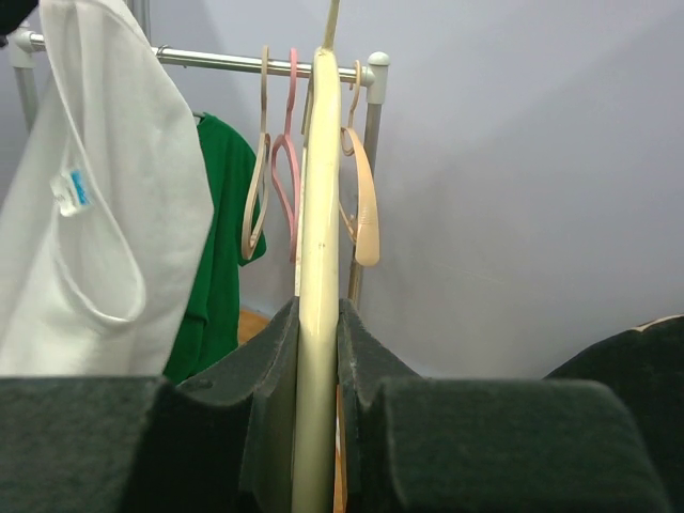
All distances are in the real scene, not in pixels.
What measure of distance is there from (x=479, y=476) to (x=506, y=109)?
713 millimetres

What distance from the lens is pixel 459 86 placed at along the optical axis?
0.672 m

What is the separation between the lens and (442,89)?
685 mm

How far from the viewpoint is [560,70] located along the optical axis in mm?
602

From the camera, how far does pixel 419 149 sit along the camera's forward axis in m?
0.732

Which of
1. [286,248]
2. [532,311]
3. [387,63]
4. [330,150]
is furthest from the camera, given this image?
[286,248]

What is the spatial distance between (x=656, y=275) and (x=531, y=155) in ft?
0.846

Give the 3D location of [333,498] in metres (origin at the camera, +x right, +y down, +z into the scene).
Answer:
(-0.001, 0.058, 0.099)

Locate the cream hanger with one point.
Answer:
[319, 192]

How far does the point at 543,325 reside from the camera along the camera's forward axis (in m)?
0.720

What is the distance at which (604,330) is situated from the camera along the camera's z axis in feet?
2.217

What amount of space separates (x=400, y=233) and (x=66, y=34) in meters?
0.629

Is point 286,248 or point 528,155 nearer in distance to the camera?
point 528,155

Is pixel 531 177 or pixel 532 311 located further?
pixel 532 311

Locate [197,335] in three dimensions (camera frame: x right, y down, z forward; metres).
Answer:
(-0.227, 0.130, 0.665)

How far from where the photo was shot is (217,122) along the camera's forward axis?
65.2 cm

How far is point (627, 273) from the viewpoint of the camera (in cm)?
63.6

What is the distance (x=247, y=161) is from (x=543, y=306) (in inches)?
22.65
